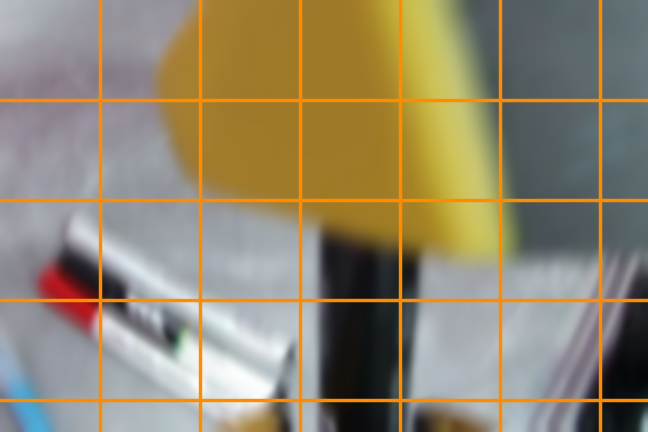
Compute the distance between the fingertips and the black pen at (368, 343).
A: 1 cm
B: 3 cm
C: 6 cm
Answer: B
